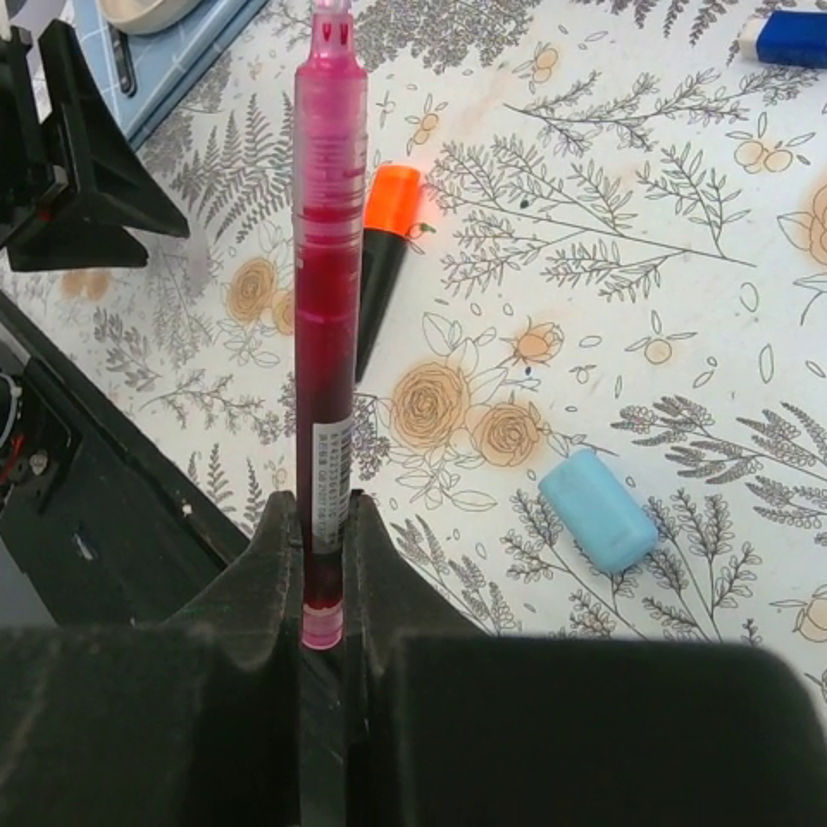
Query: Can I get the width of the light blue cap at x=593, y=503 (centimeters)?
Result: 2.3 centimeters
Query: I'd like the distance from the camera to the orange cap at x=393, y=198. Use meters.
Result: 0.320 meters
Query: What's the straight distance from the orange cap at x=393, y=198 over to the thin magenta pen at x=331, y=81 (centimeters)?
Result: 24.9 centimeters
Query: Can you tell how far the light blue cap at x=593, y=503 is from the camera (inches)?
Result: 9.1 inches
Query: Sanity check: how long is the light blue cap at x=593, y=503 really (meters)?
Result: 0.040 meters
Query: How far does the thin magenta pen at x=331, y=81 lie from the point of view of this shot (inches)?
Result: 3.2 inches
